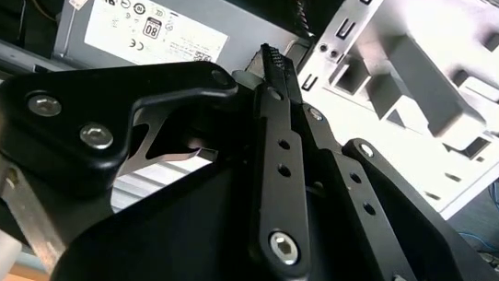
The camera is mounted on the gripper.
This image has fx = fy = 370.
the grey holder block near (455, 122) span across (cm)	3
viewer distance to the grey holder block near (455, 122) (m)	0.26
